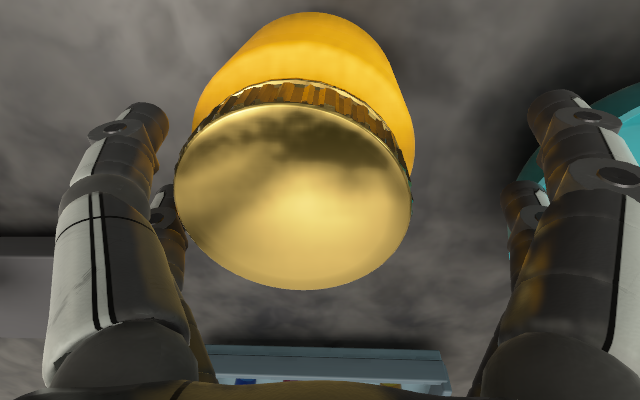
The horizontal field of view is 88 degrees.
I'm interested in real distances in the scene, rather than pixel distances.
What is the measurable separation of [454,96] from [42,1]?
8.49 inches

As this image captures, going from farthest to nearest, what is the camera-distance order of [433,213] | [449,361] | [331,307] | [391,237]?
[449,361], [331,307], [433,213], [391,237]

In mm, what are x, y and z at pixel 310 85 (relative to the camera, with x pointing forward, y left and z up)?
(94, 3, 32)

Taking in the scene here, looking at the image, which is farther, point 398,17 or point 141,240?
point 398,17

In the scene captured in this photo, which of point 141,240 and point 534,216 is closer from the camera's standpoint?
point 141,240

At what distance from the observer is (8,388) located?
1.510ft

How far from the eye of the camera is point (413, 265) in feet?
0.872

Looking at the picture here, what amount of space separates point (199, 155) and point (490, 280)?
260 mm

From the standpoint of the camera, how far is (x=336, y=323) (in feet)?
1.054

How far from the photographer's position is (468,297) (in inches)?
11.28

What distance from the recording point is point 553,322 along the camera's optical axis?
0.148 feet

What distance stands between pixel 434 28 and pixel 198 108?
0.392ft

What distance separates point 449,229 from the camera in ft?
0.790

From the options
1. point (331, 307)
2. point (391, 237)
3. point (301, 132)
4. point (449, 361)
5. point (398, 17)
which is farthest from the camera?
point (449, 361)

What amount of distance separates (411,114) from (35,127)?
23.1 cm

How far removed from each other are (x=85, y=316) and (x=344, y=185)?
0.226 ft

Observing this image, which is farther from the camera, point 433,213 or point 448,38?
point 433,213

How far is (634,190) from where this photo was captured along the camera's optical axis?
66 mm

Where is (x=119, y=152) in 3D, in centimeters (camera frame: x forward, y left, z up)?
(9.2, 5.5, 1.3)

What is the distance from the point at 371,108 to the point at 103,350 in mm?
89

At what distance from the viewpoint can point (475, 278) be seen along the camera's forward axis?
271 millimetres

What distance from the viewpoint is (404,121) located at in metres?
0.119

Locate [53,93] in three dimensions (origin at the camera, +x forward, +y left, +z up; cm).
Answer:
(19.4, 15.5, 6.2)
